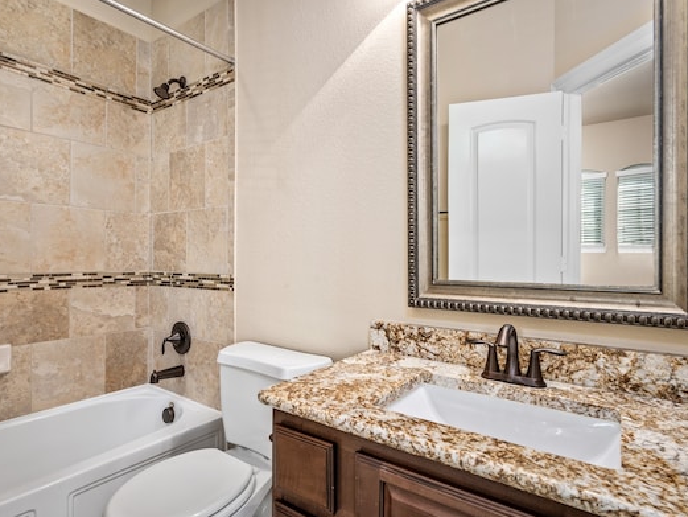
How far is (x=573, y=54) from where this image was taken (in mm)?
1066

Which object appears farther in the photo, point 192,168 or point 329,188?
point 192,168

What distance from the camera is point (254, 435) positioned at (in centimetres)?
144

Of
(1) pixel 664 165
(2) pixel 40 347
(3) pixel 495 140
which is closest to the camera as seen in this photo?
(1) pixel 664 165

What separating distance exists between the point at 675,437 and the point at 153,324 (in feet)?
7.19

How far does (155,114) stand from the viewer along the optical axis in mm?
2189

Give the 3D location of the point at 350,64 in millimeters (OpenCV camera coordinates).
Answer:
(21, -690, 1417)

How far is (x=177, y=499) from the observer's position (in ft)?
3.77

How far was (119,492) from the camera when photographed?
1168 millimetres

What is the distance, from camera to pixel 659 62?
929 mm

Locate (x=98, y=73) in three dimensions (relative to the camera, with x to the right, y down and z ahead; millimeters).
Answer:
(-1255, -944, 1966)

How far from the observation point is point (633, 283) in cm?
97

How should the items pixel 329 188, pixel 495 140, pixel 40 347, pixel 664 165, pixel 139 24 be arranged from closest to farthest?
pixel 664 165
pixel 495 140
pixel 329 188
pixel 40 347
pixel 139 24

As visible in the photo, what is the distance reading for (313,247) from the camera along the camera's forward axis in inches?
59.9

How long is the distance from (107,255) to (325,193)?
51.2 inches

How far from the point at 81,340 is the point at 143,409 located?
0.46 m

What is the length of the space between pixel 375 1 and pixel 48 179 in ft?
5.30

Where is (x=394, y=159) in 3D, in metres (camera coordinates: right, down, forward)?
(0.16, -0.33, 1.32)

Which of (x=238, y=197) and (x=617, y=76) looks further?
(x=238, y=197)

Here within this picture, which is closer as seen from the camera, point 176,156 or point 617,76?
point 617,76

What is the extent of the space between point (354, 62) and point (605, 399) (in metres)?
1.24

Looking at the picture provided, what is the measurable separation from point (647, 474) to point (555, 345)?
44cm

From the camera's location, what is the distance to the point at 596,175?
1.01 meters
